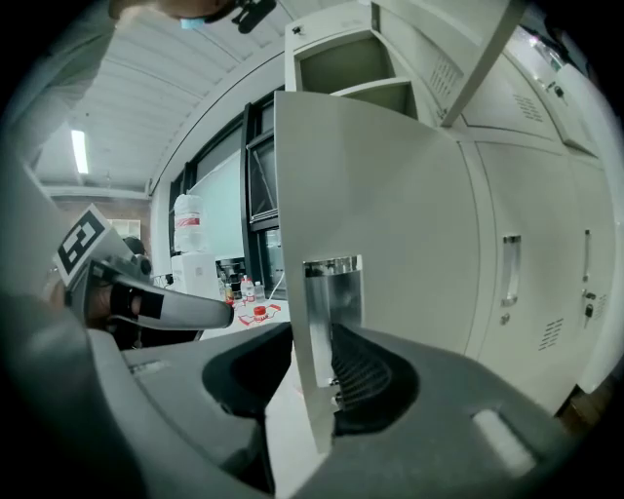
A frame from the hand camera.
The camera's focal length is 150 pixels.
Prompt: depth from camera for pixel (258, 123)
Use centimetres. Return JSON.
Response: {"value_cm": 138.7}

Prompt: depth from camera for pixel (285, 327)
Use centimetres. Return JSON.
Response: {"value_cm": 9.7}

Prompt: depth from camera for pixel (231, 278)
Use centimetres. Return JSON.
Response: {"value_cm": 132.6}

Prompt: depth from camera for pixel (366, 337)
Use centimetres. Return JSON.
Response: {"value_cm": 7.5}

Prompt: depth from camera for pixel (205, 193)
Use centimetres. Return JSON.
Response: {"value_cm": 177.1}

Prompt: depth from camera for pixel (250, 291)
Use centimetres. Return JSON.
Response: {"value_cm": 114.2}

